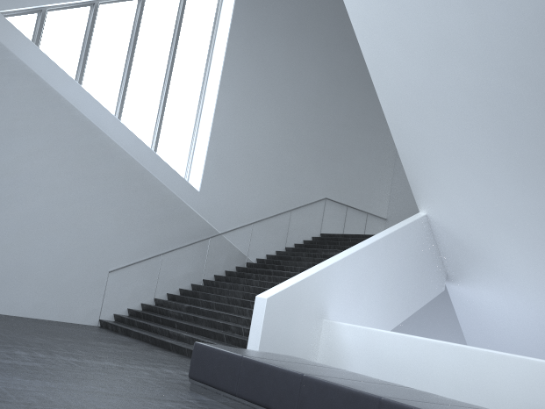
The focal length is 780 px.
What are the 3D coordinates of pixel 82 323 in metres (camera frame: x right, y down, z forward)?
(-4.32, 2.69, 17.61)

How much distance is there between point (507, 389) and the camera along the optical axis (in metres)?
10.2

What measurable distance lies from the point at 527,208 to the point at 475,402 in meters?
4.46

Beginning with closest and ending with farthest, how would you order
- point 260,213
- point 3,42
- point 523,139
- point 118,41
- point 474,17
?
point 474,17, point 523,139, point 3,42, point 118,41, point 260,213

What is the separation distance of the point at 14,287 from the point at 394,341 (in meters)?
8.41

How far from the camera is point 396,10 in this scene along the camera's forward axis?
13.0m

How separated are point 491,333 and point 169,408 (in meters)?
12.7

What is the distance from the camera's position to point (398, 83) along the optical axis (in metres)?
14.5

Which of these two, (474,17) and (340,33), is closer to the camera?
(474,17)

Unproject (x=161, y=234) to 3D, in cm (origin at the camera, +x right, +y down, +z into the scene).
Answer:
(-274, 75, 1924)

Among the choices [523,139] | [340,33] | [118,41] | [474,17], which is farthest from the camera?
[340,33]

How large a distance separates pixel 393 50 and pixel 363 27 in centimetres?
74

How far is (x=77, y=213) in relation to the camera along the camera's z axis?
17.4 metres

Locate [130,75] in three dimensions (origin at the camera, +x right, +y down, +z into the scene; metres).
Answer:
(-3.52, -3.18, 19.00)

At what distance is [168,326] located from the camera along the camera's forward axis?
16.6 metres

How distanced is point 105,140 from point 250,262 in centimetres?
564

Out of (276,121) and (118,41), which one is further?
(276,121)

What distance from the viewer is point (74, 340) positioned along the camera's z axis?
13.1m

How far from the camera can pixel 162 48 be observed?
19.8 metres

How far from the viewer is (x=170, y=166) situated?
19371 millimetres

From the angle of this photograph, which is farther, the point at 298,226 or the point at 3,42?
the point at 298,226

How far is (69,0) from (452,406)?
13305mm

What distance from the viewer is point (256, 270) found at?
799 inches
